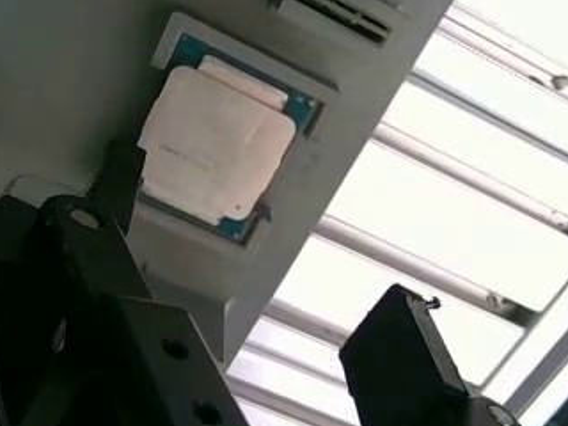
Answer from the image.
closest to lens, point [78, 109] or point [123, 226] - Point [123, 226].
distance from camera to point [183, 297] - 249 millimeters.
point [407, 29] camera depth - 227 millimeters.
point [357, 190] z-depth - 254 millimeters.
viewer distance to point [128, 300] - 89 millimeters.
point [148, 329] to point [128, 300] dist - 6 millimeters.
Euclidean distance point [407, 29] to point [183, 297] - 116 millimeters.
